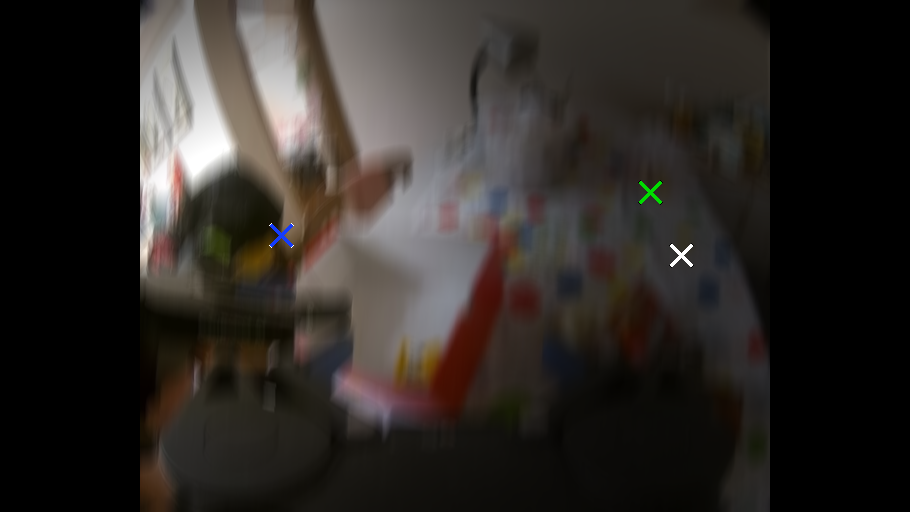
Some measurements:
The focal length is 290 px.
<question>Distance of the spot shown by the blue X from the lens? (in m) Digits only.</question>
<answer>1.904</answer>
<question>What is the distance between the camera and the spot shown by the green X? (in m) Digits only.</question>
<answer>0.545</answer>
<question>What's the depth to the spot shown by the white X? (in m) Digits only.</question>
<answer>0.394</answer>
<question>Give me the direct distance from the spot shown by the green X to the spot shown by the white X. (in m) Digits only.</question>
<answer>0.223</answer>
